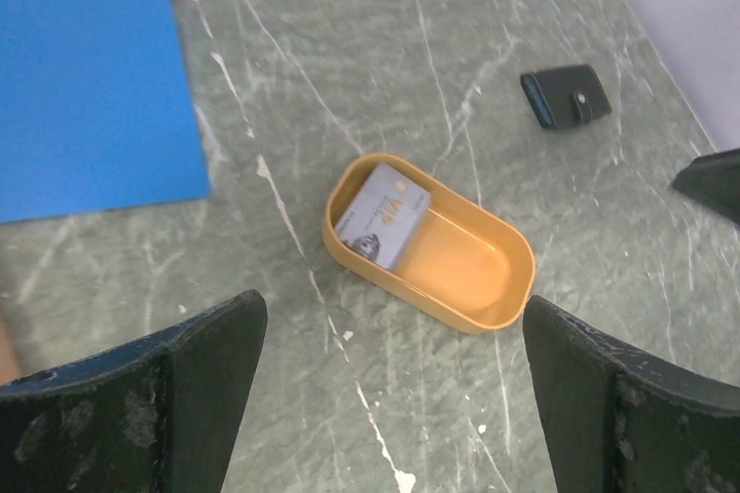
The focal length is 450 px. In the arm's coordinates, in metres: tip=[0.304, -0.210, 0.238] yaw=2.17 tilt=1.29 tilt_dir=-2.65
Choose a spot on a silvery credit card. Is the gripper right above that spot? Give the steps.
Silvery credit card: pixel (383, 216)
Spot straight below the gripper: (303, 372)
Offset right in the picture ≈ 0.050 m
Offset up in the picture ≈ 0.127 m
Picture right, in the arm's axes = (cos(yaw), sin(yaw)) = (cos(2.17), sin(2.17)) = (-0.564, 0.826)
Picture up, in the arm's axes = (-sin(yaw), cos(yaw)) = (-0.826, -0.564)
Move = offset right × picture right + offset up × picture up = 0.050 × (-0.564, 0.826) + 0.127 × (-0.826, -0.564) = (-0.133, -0.030) m
New position = tip + move = (0.304, -0.210) + (-0.133, -0.030) = (0.171, -0.240) m
Length of the move = √((-0.133)² + (-0.030)²) = 0.136 m
Lined up (within 0.02 m)? 0.136 ≥ 0.02, so no
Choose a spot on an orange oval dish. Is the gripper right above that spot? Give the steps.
Orange oval dish: pixel (461, 276)
Spot straight below the gripper: (303, 372)
Offset right in the picture ≈ 0.137 m
Offset up in the picture ≈ 0.093 m
Picture right, in the arm's axes = (cos(yaw), sin(yaw)) = (cos(2.17), sin(2.17)) = (-0.564, 0.826)
Picture up, in the arm's axes = (-sin(yaw), cos(yaw)) = (-0.826, -0.564)
Move = offset right × picture right + offset up × picture up = 0.137 × (-0.564, 0.826) + 0.093 × (-0.826, -0.564) = (-0.154, 0.061) m
New position = tip + move = (0.304, -0.210) + (-0.154, 0.061) = (0.150, -0.149) m
Length of the move = √((-0.154)² + 0.061²) = 0.166 m
Lined up (within 0.02 m)? 0.166 ≥ 0.02, so no
